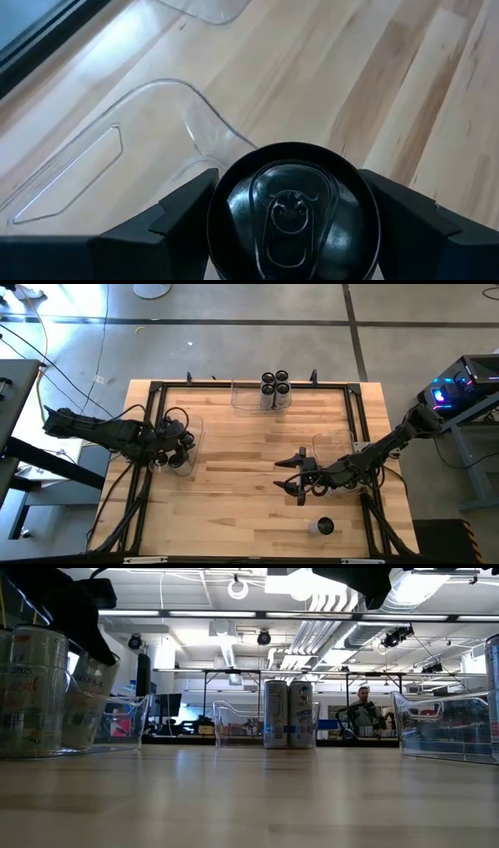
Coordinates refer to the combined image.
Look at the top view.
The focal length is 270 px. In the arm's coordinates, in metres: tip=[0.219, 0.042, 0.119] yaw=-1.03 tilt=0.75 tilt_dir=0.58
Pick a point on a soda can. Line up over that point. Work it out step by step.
Soda can: pixel (291, 213)
Spot straight below the gripper: (292, 182)
Gap right in the image ≈ -0.002 m
Gap up in the image ≈ -0.015 m
Image right, in the arm's axes = (cos(yaw), sin(yaw)) = (cos(-1.03), sin(-1.03)) = (0.515, -0.857)
Image up, in the arm's axes = (-sin(yaw), cos(yaw)) = (0.857, 0.515)
Move = gap right × image right + gap up × image up = -0.002 × (0.515, -0.857) + (-0.015) × (0.857, 0.515) = (-0.014, -0.006) m
Target = tip + move = (0.219, 0.042) + (-0.014, -0.006) = (0.205, 0.036) m
Distance to move = √((-0.014)² + (-0.006)²) = 0.015 m
Already lined up (within 0.02 m)? 0.015 < 0.02, so yes
